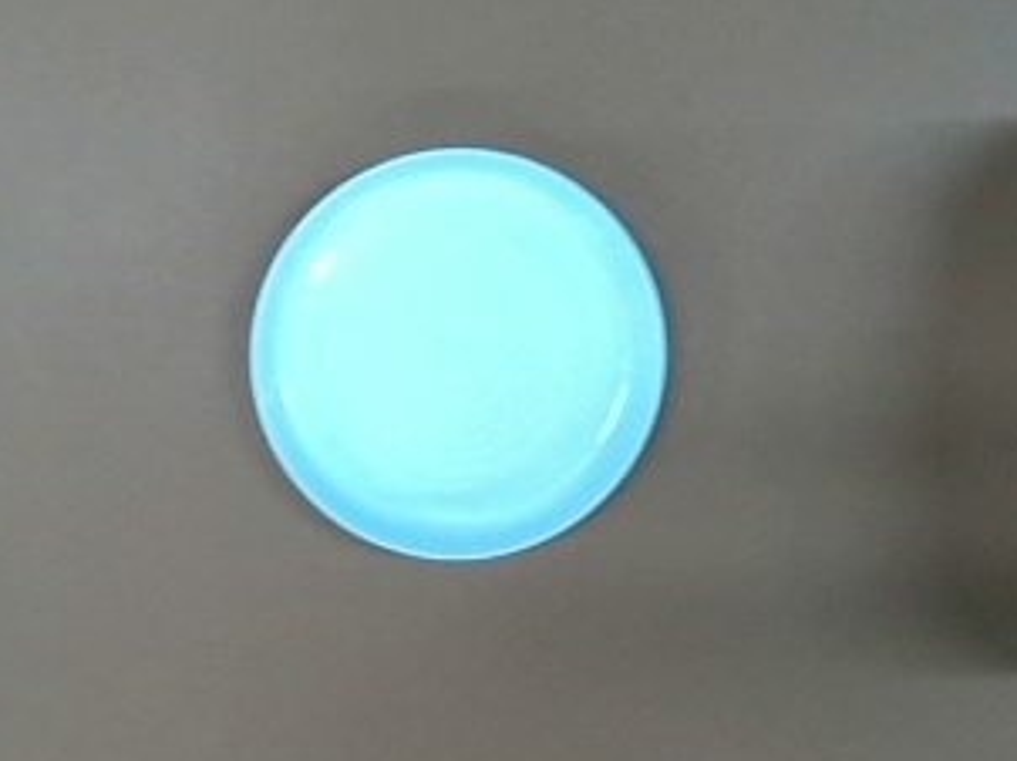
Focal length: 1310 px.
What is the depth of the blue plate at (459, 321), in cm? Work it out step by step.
Real size ≈ 18.7 cm
Edge pixels: (250, 353), (665, 353)
Size in the image = 665 − 250 = 415 px
Depth = focal length × real size / size in the image = 1310 × 18.7 / 415 = 59.0 cm
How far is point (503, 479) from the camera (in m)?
0.61
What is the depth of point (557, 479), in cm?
60.3
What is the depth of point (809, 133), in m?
0.59
